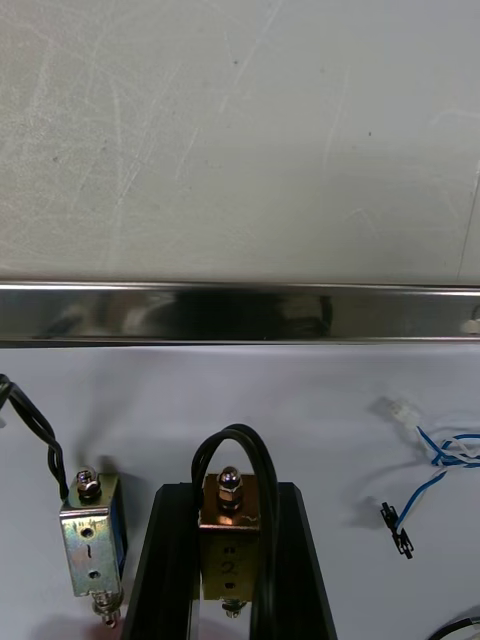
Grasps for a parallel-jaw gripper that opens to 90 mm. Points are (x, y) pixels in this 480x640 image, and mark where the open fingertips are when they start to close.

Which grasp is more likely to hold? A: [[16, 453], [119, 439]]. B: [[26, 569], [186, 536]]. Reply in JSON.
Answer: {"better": "B", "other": "misses"}

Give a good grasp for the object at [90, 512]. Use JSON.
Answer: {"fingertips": [[45, 563], [166, 539]]}

